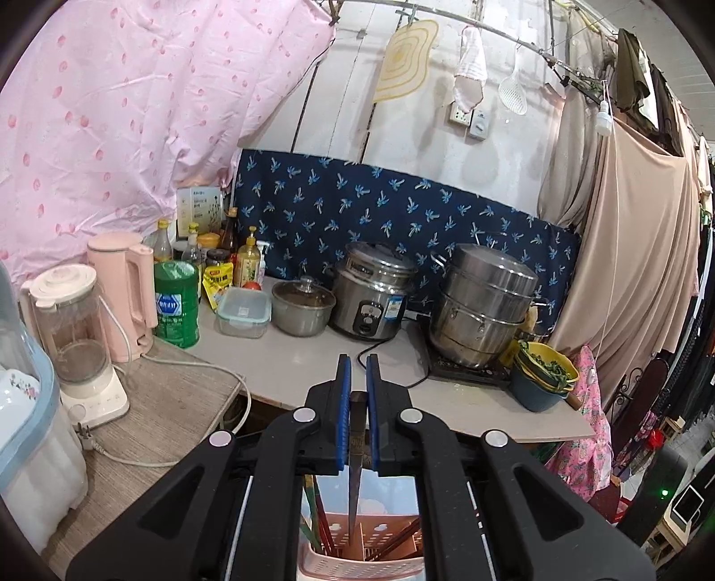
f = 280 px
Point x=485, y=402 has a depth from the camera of 66 cm.
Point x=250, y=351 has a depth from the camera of 64 cm.
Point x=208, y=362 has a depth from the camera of 51 cm.
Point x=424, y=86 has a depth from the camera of 87 cm.
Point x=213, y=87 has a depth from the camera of 56 cm.
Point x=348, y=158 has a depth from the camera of 100 cm.
